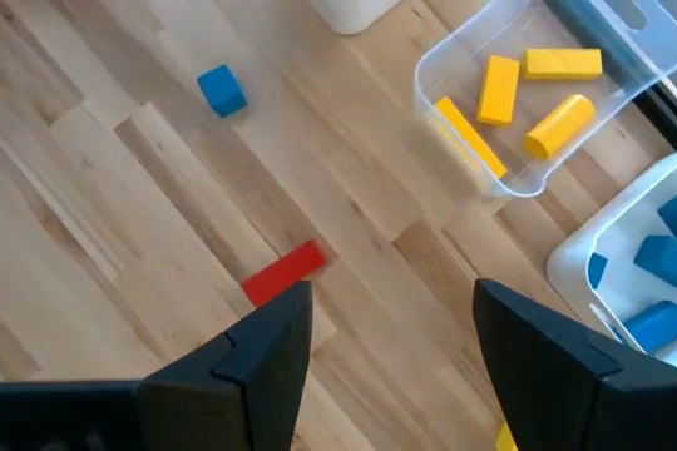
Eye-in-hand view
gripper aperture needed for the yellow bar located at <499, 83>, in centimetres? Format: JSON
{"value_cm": 3.3}
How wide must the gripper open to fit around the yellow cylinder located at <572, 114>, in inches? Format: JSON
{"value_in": 1.2}
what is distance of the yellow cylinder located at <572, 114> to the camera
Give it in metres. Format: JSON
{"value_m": 0.364}
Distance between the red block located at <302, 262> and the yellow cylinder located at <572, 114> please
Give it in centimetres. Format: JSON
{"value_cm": 27.7}
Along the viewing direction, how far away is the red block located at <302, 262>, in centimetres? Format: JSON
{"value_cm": 36.5}
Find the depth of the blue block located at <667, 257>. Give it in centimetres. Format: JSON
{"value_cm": 35.1}
